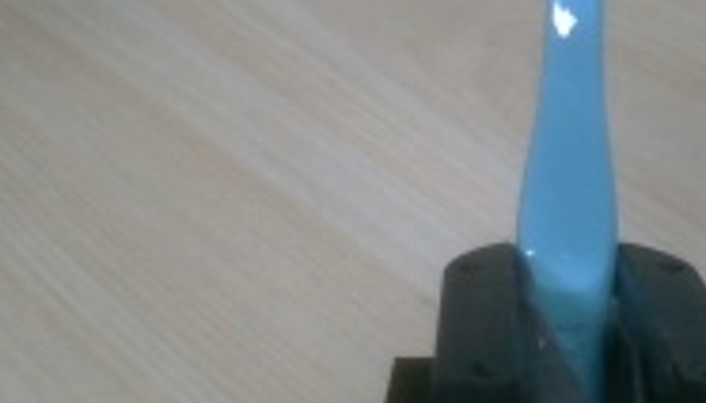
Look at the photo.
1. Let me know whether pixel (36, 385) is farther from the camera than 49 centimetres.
no
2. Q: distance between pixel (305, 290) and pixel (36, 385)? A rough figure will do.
Looks like 7 centimetres.
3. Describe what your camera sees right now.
A smooth blue object with a long, narrow shape is held between two dark gripper fingers above a pale surface with a wood-like grain.
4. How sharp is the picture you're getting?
Rather blurry and soft.
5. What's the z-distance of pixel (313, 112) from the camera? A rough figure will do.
Maybe 22 centimetres.
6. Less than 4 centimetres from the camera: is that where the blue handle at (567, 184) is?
no
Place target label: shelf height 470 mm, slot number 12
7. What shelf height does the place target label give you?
The label gives a shelf height of 470 mm.
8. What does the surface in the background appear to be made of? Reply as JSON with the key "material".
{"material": "wood or wood-look laminate"}
